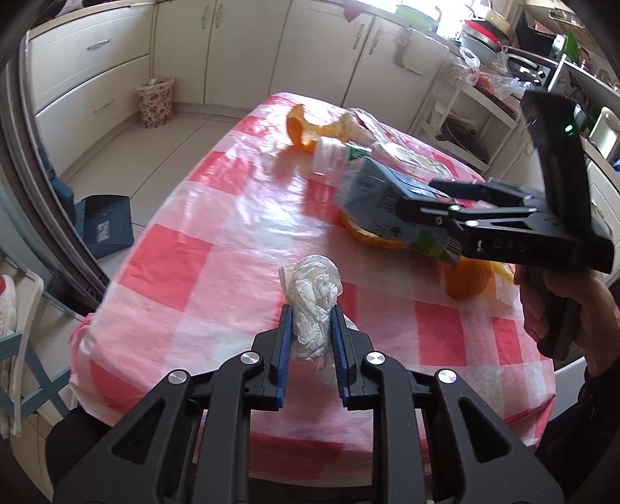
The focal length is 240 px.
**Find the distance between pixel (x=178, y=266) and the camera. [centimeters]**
15

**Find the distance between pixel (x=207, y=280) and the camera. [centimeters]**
15

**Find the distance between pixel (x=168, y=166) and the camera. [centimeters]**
81

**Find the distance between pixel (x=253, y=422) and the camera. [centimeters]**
10

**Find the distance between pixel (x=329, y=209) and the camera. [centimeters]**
22

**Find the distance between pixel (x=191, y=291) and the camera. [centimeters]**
14

